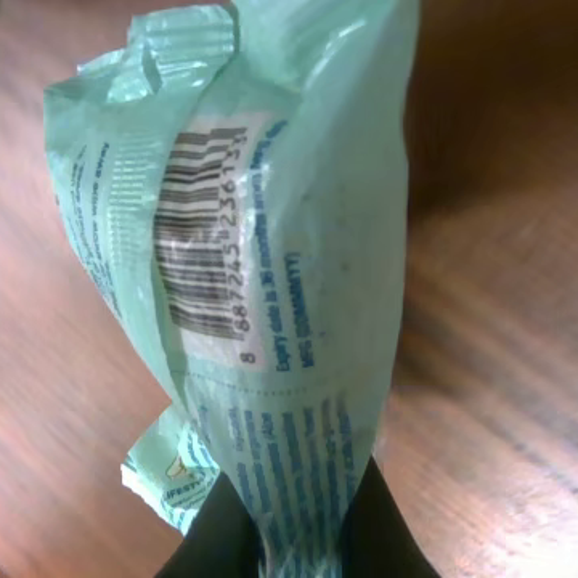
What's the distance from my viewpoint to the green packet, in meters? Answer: Roughly 0.064 meters
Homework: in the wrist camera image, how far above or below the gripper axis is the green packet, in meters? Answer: Up by 0.059 meters
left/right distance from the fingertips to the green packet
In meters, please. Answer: Left by 0.008 meters
